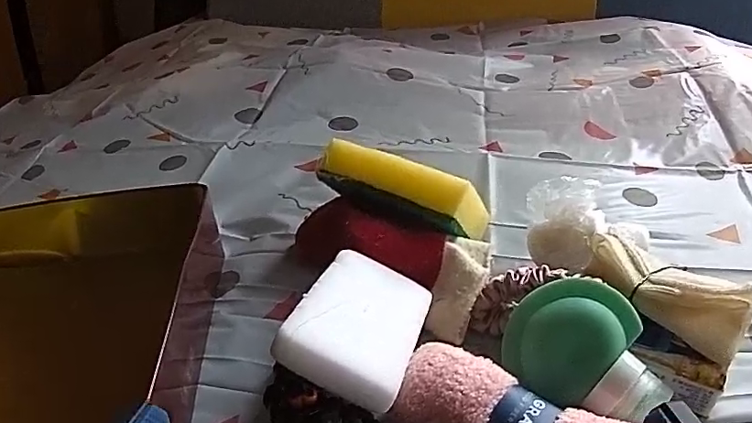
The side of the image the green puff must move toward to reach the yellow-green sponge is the left.
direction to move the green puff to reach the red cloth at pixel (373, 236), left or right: left
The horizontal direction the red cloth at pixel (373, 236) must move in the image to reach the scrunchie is right.
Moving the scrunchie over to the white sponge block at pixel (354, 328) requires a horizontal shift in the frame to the left.
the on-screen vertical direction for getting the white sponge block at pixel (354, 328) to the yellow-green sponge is up
